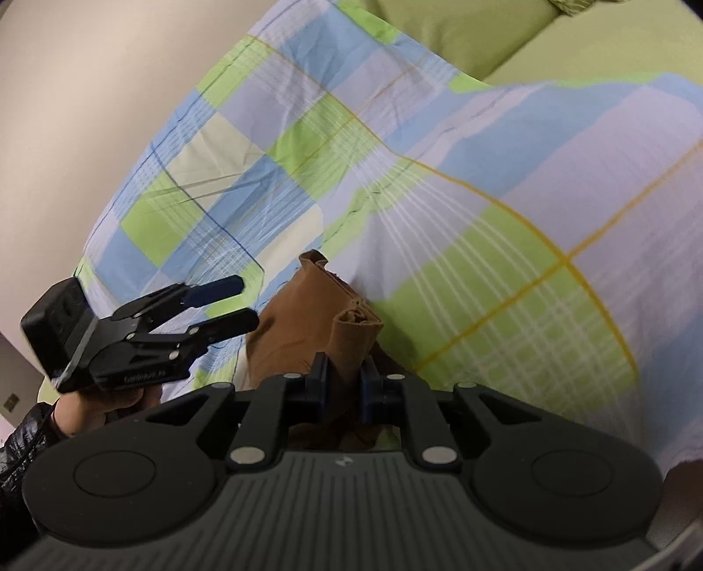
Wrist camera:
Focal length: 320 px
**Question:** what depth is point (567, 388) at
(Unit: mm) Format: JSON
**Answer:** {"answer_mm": 117}

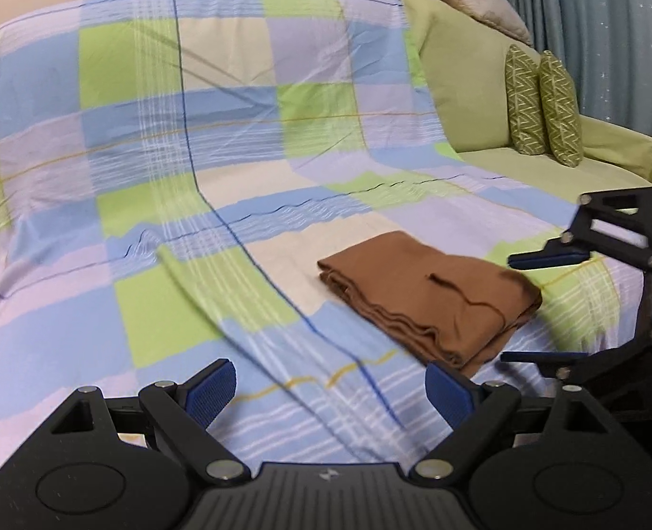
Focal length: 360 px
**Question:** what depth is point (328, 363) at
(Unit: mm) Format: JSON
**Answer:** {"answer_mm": 200}

